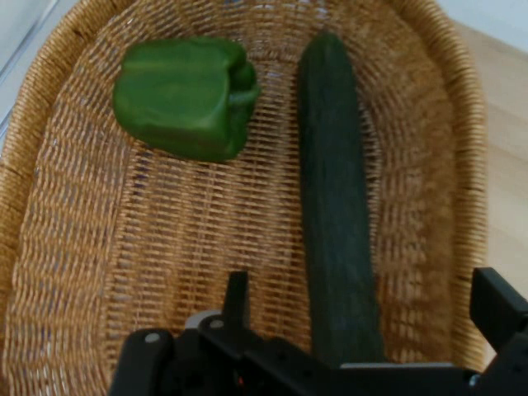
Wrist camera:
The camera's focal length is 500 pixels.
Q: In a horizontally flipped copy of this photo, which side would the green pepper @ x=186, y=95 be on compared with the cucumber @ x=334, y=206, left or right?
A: Right.
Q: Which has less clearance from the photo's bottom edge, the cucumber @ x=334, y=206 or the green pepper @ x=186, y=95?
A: The cucumber.
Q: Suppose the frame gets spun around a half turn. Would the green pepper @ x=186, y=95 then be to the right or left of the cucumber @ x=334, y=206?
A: Right.
